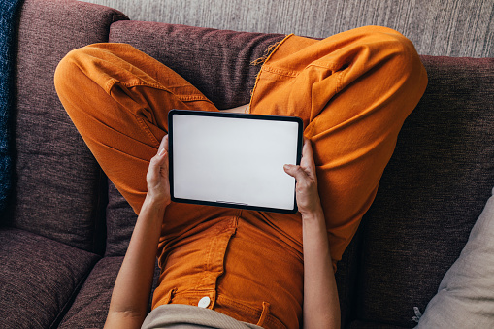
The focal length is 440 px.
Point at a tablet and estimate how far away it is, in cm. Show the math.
Position in the image: (233, 159)
Opposite edges: (169, 150), (299, 163)
Size in the image = √((299 - 169)² + (163 - 150)²) = 131 px
True size ≈ 24.3 cm
Depth = focal length × true size / size in the image = 440 × 24.3 / 131 = 81.6 cm
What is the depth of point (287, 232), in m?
0.87
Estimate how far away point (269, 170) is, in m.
0.81
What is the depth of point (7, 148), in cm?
105.3
